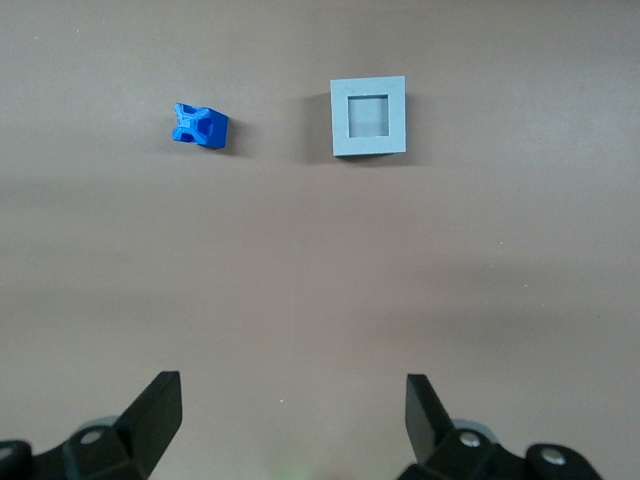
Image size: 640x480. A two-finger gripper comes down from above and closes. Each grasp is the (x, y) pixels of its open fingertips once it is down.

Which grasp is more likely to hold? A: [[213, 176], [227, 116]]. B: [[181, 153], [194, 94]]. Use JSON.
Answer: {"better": "B", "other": "misses"}

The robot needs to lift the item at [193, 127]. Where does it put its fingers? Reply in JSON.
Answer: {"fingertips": [[187, 150], [217, 108]]}

